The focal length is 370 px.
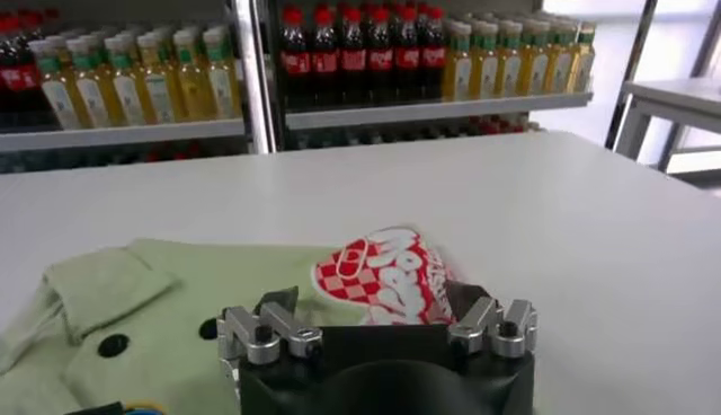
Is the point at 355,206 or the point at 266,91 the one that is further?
the point at 266,91

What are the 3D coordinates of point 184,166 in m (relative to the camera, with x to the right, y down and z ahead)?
(-0.233, -0.059, 0.479)

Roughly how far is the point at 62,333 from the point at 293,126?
0.79m

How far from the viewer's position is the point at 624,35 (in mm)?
1636

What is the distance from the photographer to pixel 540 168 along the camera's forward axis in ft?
1.50

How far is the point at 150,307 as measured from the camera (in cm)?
24.2

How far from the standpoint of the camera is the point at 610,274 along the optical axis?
0.28 meters

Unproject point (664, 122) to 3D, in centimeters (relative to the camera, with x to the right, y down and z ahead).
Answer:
(163.2, -49.0, 202.1)

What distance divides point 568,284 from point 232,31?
30.19 inches

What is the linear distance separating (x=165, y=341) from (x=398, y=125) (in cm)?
108.6

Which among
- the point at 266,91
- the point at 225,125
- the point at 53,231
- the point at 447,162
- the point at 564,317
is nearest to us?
the point at 564,317

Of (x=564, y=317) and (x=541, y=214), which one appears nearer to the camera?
(x=564, y=317)

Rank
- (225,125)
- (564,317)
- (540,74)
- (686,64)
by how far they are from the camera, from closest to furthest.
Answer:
(564,317), (225,125), (540,74), (686,64)

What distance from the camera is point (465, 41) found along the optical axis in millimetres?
963

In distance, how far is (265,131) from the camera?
33.11 inches

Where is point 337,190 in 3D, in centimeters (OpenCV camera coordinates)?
(-3.1, -2.4, 41.2)

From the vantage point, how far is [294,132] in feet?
3.89

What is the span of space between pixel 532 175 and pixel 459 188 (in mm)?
101

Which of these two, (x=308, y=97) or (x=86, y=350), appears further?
(x=308, y=97)

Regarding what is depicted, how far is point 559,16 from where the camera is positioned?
44.18 inches

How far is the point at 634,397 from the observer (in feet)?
0.64

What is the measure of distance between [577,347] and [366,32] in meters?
0.89

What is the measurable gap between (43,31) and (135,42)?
0.24m
